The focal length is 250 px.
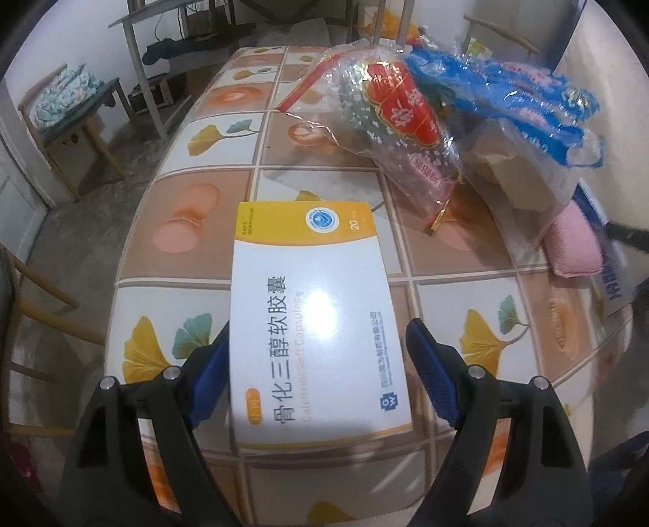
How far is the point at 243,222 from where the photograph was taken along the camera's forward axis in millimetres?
114

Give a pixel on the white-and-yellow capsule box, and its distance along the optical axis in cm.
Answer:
[312,316], 9.6 cm

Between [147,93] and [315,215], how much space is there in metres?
1.229

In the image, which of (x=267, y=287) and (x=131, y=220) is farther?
(x=131, y=220)

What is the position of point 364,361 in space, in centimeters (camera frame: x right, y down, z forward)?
(1.5, 3.9, 8.9)

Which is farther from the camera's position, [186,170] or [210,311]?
[186,170]

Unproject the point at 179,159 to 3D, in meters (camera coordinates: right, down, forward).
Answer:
(-0.130, -0.089, 0.181)

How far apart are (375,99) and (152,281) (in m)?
0.180

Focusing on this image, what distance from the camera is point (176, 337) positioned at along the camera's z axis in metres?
0.112

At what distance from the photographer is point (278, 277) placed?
0.103 m

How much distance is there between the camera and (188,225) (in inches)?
5.80

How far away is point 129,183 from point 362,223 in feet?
3.789

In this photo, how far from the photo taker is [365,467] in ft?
0.299

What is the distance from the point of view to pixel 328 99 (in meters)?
0.135

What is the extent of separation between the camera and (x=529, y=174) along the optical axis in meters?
0.117

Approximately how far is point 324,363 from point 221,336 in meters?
0.043

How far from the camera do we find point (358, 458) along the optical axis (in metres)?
0.093

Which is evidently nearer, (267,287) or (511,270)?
(267,287)
